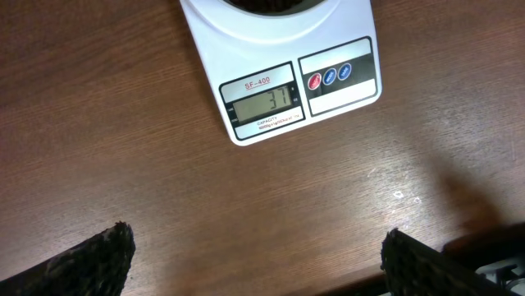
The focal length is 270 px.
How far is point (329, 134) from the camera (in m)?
0.277
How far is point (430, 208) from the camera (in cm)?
31.2
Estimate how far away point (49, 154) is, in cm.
25.6
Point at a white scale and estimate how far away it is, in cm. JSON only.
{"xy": [290, 62], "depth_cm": 23.3}
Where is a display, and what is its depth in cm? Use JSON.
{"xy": [272, 99], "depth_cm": 24.4}
